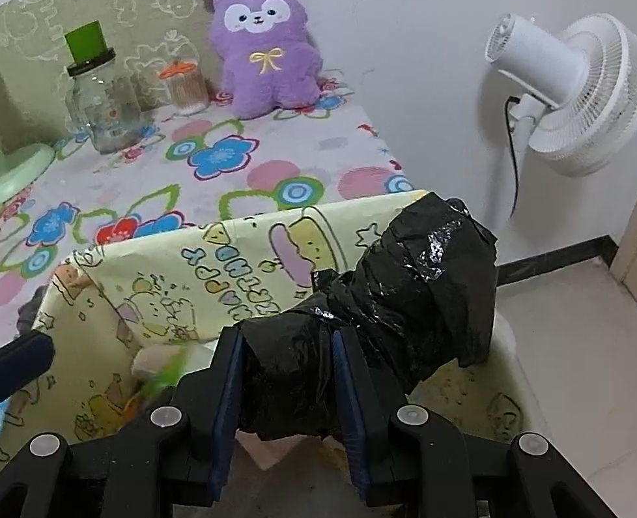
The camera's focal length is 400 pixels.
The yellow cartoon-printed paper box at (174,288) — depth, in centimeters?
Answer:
Its depth is about 19.8cm.
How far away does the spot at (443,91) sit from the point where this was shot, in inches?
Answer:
Looks like 26.6in.
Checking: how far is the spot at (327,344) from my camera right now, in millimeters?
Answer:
118mm, roughly.
